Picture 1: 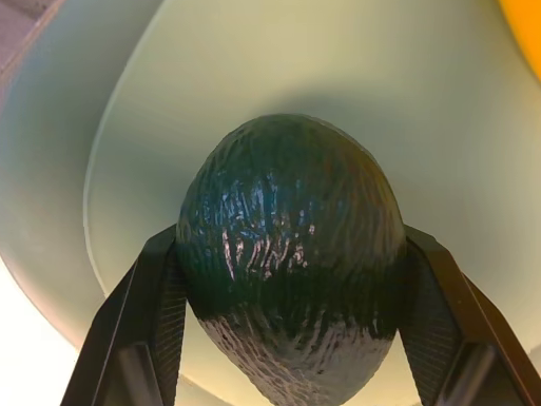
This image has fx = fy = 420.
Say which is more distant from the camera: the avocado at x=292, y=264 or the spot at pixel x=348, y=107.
The spot at pixel x=348, y=107 is the farther one.

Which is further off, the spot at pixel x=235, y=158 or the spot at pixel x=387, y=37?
The farther one is the spot at pixel x=387, y=37.

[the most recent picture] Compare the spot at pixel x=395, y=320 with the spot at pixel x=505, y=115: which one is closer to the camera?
The spot at pixel x=395, y=320 sits closer.

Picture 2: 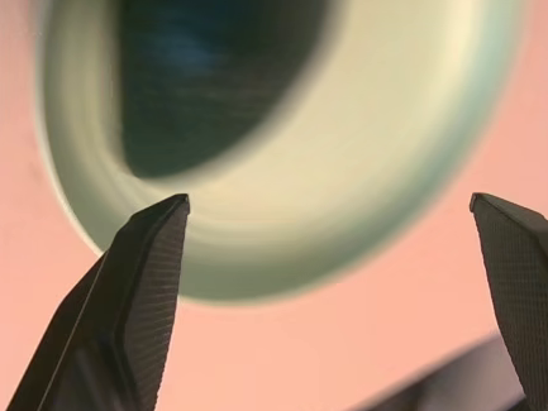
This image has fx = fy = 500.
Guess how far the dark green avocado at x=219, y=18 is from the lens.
16.5 cm or so.

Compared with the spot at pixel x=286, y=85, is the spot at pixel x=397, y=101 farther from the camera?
Yes

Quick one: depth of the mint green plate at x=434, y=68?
I'd estimate 22.4 cm.

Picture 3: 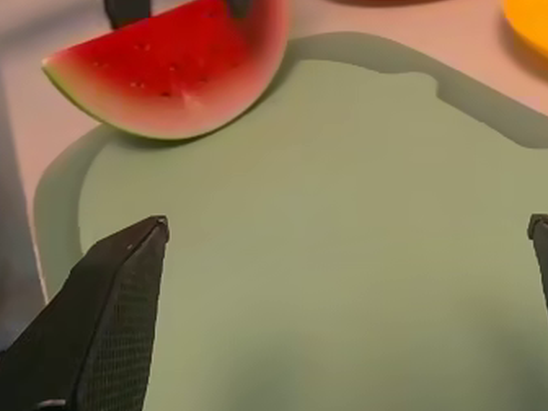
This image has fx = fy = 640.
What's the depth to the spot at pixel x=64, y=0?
Around 55.6 cm.

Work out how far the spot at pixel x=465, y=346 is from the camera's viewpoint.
20.0 cm or so.

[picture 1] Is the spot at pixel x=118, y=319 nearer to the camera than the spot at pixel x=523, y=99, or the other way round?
The spot at pixel x=118, y=319 is closer.

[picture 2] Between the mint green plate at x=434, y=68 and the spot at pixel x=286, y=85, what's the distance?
7.7 cm

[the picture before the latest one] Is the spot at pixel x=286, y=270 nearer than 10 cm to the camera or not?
No

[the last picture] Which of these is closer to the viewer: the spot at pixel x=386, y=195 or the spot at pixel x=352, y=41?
It's the spot at pixel x=386, y=195.

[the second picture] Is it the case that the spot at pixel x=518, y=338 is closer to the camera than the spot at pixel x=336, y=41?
Yes

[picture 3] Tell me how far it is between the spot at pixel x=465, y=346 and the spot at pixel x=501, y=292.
Close to 2.4 cm.

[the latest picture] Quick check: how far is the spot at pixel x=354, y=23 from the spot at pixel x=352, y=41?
2.3 cm

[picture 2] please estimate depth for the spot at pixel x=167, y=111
Roughly 17.8 cm.

